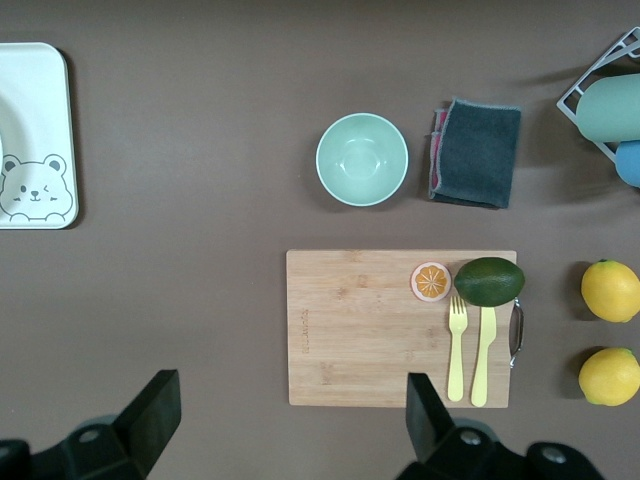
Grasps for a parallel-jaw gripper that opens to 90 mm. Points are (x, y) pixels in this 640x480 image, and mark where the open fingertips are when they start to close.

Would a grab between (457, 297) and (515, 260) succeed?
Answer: Yes

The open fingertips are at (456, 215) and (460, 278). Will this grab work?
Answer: No

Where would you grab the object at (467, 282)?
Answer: [[480, 250], [493, 309]]

